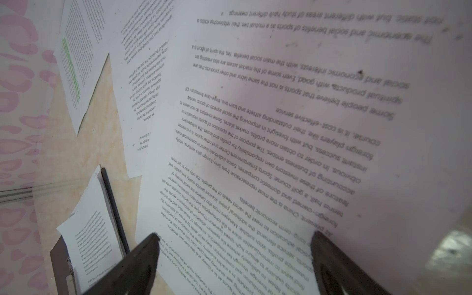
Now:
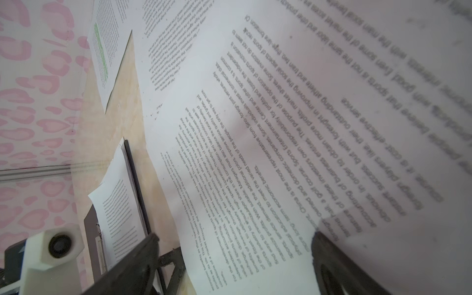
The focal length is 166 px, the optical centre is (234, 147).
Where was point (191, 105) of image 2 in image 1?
[179, 140]
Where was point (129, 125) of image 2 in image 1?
[106, 153]
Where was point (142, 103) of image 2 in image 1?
[122, 131]
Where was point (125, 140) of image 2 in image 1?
[102, 168]
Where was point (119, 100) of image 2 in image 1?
[95, 124]
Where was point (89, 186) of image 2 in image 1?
[57, 214]
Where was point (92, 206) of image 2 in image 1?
[61, 238]
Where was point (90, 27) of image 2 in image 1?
[57, 41]
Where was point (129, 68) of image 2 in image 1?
[106, 92]
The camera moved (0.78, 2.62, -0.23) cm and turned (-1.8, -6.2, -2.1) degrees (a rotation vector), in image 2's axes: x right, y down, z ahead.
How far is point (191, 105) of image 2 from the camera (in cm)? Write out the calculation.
Match in image 1: (179, 140)
Lens distortion: small
With the camera's turn undone = (179, 140) rotated by (1.8, 6.2, 2.1) degrees = (199, 133)
Shift in y = 133 − 105 = 28 px
Pixels from centre = 133 − 147 = -14 px
Depth = (focal length × move down − pixels from centre × move ahead) / shift = (166 × 2.62 − (-14) × (-0.23)) / 28 = (434.92 − 3.22) / 28 = 431.7 / 28 = 15.4 cm
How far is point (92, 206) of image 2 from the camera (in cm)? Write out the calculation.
Match in image 1: (61, 238)
Lens distortion: small, but non-square pixels can throw off triangulation
Estimated depth ≈ 46.7 cm
